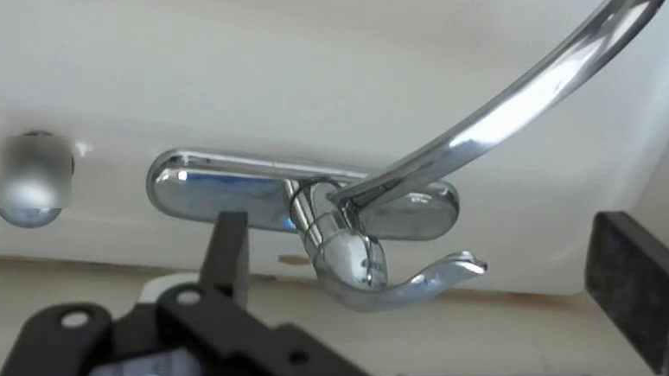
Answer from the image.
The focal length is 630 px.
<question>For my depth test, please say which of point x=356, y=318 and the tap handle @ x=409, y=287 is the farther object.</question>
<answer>It would be point x=356, y=318.</answer>
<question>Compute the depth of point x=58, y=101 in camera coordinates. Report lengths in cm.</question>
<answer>About 41.4cm.</answer>
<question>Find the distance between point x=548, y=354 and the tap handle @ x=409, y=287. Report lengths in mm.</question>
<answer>My estimate is 262mm.</answer>
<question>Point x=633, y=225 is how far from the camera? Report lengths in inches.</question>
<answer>Depth: 6.0in.</answer>
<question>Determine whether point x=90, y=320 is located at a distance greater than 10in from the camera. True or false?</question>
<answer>false</answer>
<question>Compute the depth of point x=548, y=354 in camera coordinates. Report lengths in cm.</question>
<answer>Maybe 57.0cm.</answer>
